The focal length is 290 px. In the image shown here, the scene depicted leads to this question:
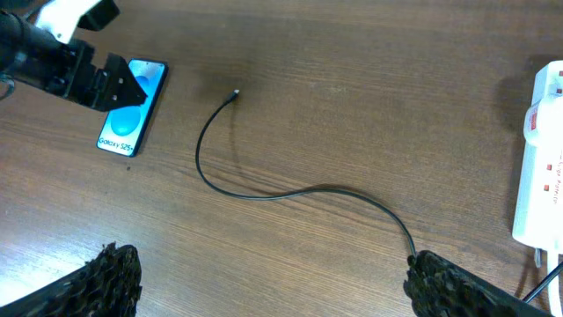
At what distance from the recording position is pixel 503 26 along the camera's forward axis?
1.202 feet

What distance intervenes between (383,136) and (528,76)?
0.613 ft

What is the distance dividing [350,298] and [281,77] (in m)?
0.302

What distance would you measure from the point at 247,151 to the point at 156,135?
0.153 metres

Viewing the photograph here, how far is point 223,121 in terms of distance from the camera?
42.0 centimetres

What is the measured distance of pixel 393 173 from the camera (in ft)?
1.153

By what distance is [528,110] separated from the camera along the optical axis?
30.9 cm

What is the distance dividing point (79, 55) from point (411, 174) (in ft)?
1.315

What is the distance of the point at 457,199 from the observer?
1.082 ft

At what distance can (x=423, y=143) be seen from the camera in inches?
13.88

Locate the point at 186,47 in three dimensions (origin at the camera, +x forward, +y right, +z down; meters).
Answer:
(0.467, -0.151, -0.181)

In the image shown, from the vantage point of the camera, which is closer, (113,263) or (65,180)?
(113,263)

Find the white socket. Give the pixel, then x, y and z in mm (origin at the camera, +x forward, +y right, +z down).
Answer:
(544, 167), at (297, 279, 11)

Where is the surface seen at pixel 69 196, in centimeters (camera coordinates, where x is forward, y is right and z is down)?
(44.6, -33.0, 6.2)

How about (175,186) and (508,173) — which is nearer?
(508,173)

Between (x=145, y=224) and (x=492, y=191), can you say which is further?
(x=145, y=224)

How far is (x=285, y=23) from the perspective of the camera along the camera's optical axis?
437mm

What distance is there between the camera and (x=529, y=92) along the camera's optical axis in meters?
0.341
